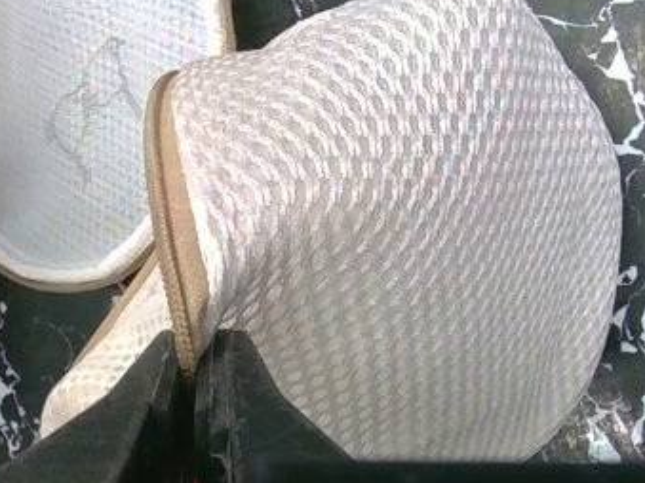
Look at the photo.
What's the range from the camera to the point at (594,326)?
23.1 cm.

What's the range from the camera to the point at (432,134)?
16.9 cm.

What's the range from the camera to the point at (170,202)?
13.5 cm.

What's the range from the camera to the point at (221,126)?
14.7 cm.

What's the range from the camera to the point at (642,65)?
25.1 cm.

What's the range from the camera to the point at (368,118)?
16.0 cm.

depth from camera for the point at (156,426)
10.4 cm.

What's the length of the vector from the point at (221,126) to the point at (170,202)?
2.0 cm.

